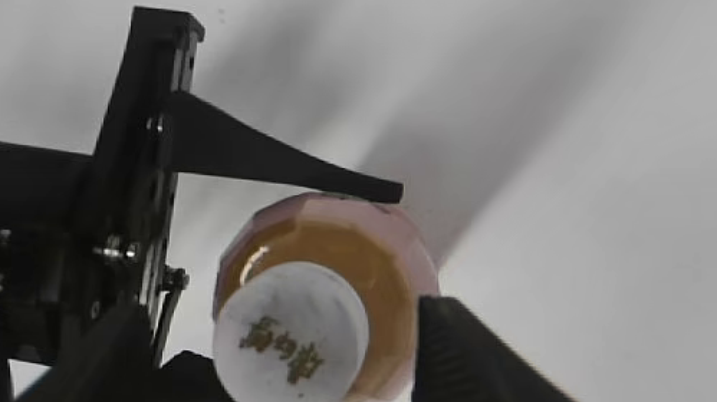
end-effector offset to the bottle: Right by 8 mm, up by 2 mm and forward by 23 mm
